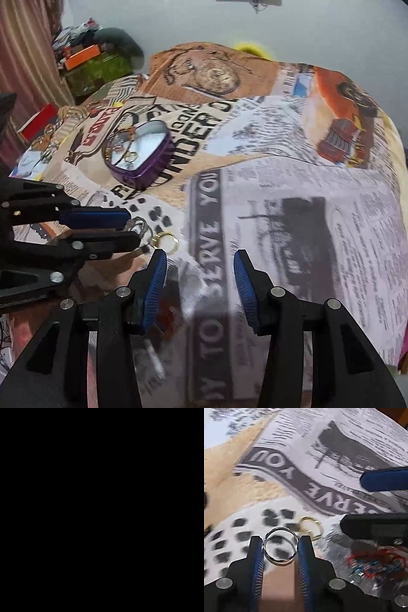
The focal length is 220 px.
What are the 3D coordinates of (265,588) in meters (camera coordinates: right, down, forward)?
(-0.023, 0.047, 0.121)

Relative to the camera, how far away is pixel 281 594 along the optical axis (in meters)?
0.12

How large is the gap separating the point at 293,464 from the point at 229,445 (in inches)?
3.21

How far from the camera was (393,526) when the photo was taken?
0.11 m

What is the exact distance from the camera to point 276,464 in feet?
0.57

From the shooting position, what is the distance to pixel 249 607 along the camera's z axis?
0.07 metres

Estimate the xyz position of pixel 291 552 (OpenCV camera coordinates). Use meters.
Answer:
(-0.009, 0.028, 0.139)

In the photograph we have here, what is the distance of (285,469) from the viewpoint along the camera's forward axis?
0.17m

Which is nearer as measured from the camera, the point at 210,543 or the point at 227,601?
the point at 227,601

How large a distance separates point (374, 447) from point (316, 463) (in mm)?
114

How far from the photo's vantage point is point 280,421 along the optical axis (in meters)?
0.21

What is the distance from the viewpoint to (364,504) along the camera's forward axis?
0.18m

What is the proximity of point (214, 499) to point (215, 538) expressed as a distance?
4.6 cm

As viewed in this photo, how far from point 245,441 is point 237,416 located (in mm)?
57

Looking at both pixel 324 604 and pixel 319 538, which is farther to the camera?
pixel 319 538

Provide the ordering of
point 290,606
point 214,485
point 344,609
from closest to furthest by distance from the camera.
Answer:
point 344,609, point 290,606, point 214,485

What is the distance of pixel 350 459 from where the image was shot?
22.4cm

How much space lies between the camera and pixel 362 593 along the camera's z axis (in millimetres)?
78

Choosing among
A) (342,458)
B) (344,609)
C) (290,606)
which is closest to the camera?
(344,609)

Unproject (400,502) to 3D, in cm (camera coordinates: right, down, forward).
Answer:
(9.3, -0.5, 19.6)

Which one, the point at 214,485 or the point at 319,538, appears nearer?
the point at 319,538

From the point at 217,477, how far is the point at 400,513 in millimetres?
160
